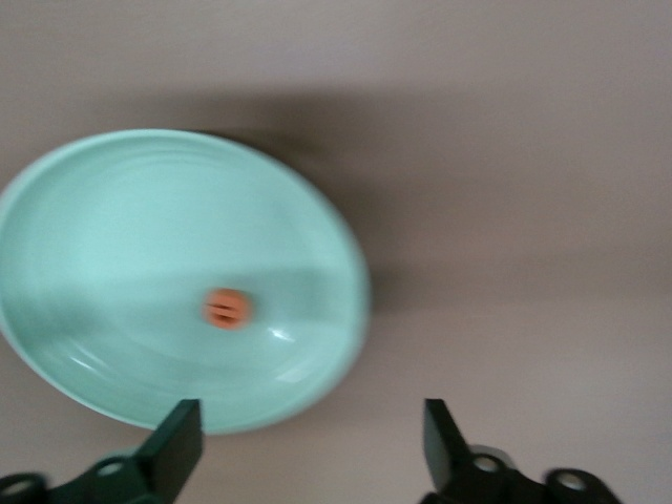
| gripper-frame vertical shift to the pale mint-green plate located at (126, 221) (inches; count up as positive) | 3.0 |
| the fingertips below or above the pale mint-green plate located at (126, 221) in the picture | below |
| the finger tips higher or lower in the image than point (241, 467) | higher |
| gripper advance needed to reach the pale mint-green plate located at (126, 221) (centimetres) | 6.2 |
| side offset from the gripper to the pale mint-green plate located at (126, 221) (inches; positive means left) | 4.2 |
